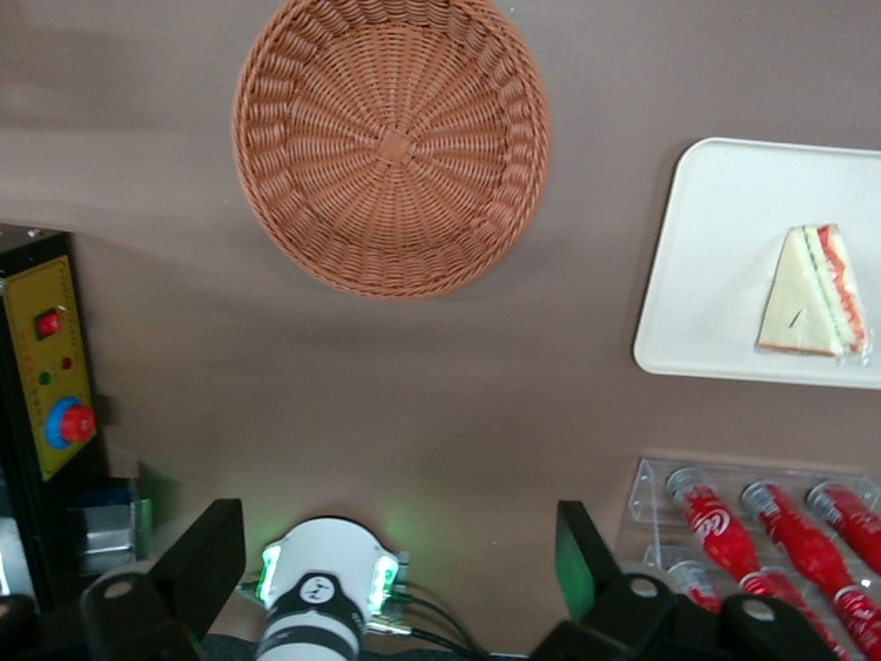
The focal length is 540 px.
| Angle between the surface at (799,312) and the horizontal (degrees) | 87 degrees |
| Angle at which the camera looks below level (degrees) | 67 degrees |
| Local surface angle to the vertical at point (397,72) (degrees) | 88 degrees |
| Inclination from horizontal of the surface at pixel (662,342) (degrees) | 1 degree |
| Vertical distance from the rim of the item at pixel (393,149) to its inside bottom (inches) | 1.9 inches |
